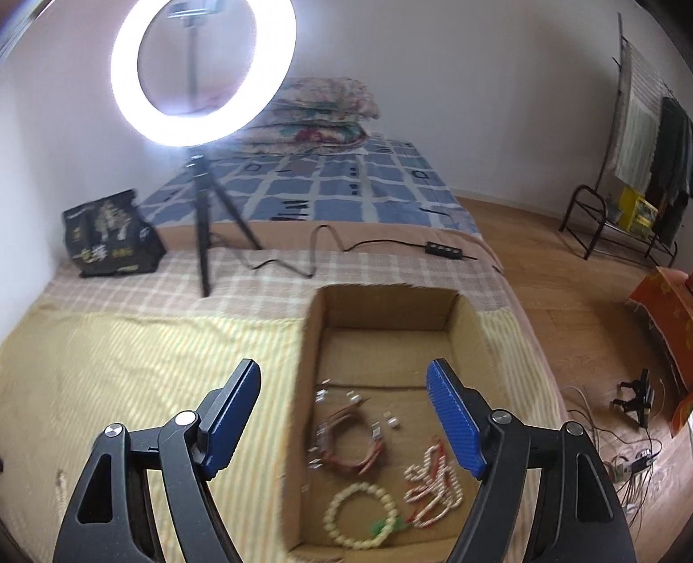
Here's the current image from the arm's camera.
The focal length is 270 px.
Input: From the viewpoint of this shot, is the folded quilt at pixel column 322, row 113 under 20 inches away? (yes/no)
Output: No.
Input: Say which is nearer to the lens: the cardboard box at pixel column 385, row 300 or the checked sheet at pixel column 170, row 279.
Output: The cardboard box.
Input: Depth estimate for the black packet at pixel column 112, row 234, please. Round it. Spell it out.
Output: Fourteen inches.
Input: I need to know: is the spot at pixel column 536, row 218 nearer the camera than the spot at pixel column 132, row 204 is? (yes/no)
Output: No.
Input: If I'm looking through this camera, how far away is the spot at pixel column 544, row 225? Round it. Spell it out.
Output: Fifty-six inches.
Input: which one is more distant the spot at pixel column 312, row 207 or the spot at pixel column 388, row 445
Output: The spot at pixel column 312, row 207.
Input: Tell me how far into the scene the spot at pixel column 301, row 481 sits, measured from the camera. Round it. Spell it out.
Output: Seven inches.
